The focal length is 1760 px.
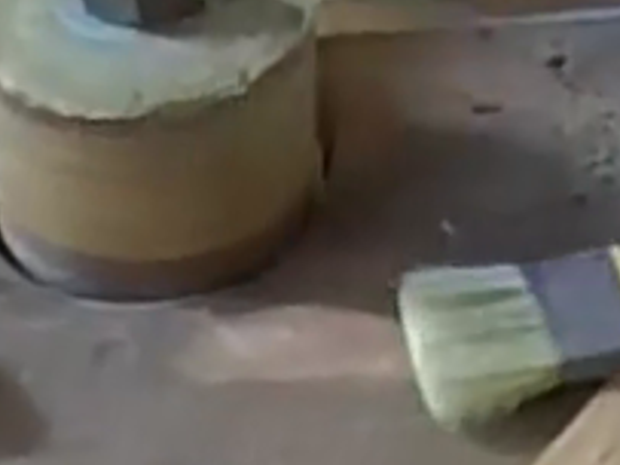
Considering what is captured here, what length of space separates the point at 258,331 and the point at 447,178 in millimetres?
86

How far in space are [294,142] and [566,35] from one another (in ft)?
0.443

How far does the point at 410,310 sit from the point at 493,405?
1.65 inches

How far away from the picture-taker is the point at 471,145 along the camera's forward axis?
0.576 m

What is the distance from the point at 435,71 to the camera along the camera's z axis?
0.602 metres

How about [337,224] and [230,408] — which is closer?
[230,408]

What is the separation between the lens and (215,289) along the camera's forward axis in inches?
21.49

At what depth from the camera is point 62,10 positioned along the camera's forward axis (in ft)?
1.696

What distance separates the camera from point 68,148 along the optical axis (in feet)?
1.626

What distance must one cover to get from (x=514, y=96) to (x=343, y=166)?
0.067 m

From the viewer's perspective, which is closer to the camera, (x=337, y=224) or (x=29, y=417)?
(x=29, y=417)

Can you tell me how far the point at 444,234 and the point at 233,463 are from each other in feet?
0.352

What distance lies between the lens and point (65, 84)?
48.9 centimetres

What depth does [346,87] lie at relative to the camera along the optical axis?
1.958ft

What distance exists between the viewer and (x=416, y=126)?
0.584 m

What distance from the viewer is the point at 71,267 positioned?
546 mm

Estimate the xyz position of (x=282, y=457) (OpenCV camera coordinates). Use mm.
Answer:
(-7, 61, 490)

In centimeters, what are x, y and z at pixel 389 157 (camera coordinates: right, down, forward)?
(2.6, -2.4, 57.5)

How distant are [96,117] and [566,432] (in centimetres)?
15.5

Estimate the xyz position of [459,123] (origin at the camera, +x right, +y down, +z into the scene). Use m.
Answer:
(0.050, -0.036, 0.583)
